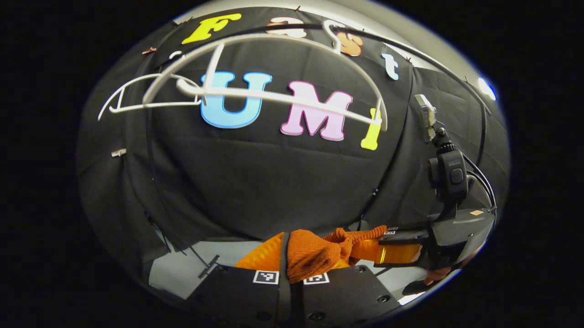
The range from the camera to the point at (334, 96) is 25 in.
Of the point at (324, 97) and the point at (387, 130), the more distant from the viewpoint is the point at (387, 130).
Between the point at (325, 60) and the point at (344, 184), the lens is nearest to the point at (325, 60).
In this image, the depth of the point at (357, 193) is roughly 39 in.
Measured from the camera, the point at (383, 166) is 37 in away.
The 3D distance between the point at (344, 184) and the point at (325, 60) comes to 34 in.
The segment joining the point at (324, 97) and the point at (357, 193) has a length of 31 in.
